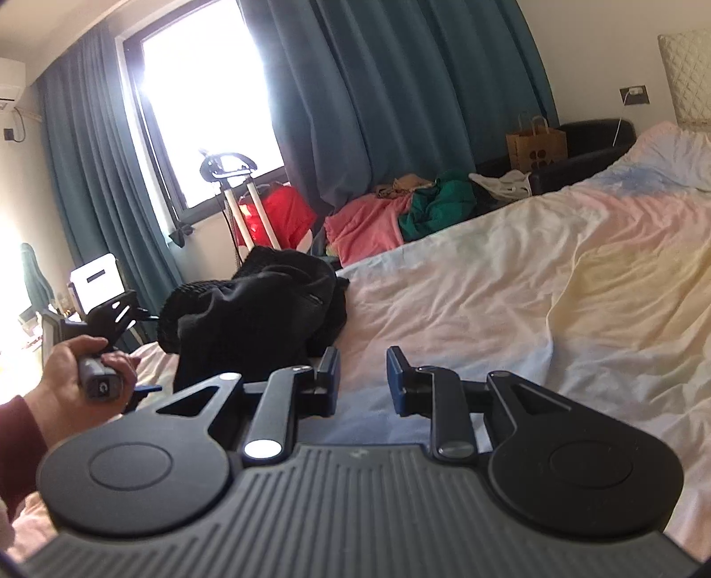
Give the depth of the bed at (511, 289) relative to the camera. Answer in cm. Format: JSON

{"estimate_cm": 44.2}

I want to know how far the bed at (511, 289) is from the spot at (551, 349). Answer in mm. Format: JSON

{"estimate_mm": 168}

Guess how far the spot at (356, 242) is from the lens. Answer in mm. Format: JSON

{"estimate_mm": 1384}

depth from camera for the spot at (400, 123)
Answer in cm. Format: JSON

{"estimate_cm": 156.1}

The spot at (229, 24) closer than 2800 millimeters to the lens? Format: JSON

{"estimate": true}

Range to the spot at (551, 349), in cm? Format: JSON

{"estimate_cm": 28.5}

